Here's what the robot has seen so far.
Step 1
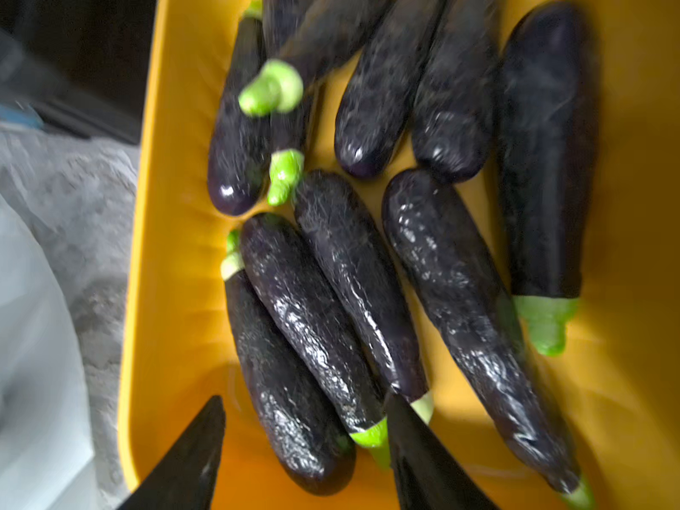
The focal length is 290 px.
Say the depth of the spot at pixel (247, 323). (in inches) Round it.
7in
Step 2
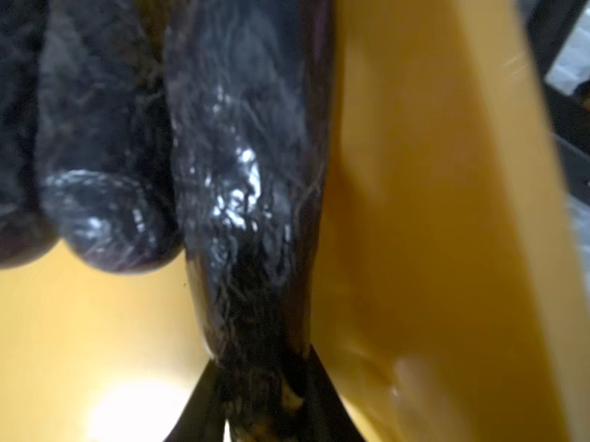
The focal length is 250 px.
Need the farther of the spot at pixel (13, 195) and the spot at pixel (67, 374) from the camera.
the spot at pixel (67, 374)
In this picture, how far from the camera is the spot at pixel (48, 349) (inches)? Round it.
4in
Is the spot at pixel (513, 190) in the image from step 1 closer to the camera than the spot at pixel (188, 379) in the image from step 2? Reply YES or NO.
NO
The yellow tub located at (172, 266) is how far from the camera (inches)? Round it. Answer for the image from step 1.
7in
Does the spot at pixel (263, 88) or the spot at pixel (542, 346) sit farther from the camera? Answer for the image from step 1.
the spot at pixel (542, 346)
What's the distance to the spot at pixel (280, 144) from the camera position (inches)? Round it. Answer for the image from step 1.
7in
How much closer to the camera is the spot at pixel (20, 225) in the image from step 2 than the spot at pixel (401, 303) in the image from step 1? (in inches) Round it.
4in
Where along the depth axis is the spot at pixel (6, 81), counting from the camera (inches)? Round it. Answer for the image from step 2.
2in
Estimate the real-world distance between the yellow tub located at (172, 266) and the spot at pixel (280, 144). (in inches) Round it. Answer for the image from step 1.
4in
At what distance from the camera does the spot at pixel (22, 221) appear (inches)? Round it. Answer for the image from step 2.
2in
